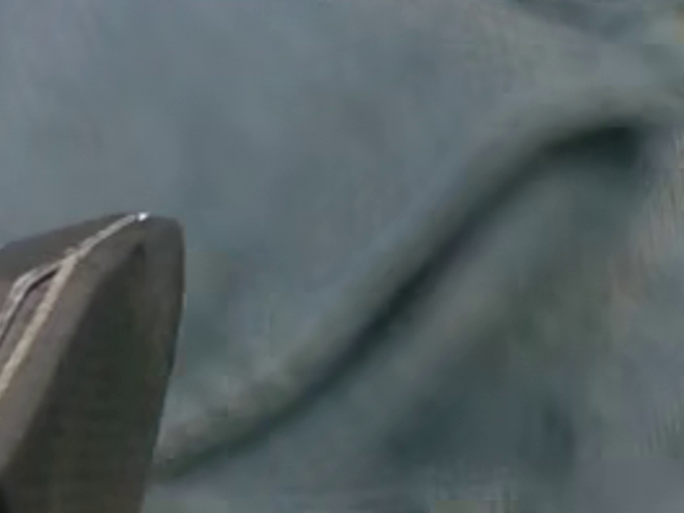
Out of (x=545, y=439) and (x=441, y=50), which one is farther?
(x=441, y=50)

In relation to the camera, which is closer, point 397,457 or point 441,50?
point 397,457

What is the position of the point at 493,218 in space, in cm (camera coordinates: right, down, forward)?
(3.0, -0.8, 19.9)

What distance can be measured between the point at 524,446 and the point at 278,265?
6.0 cm

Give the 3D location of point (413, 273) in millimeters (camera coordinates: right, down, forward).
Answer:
(13, 3, 195)

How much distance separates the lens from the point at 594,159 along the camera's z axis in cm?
20.4

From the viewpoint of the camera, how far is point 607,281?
0.192m

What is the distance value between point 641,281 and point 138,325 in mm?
128

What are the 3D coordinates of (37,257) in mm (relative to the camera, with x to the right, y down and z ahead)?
(-24, 0, 80)

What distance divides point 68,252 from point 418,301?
119 millimetres

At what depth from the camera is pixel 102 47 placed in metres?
0.225

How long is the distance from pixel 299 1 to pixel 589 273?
90 millimetres

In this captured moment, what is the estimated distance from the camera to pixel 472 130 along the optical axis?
20.5 cm

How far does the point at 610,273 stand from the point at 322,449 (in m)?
0.064

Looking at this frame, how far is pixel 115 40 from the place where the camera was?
0.226 metres

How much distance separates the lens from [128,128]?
0.713 feet

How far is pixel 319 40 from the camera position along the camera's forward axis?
0.732ft

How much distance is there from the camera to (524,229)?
198 millimetres

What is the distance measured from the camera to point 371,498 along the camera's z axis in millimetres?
177

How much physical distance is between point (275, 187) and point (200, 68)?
0.034m
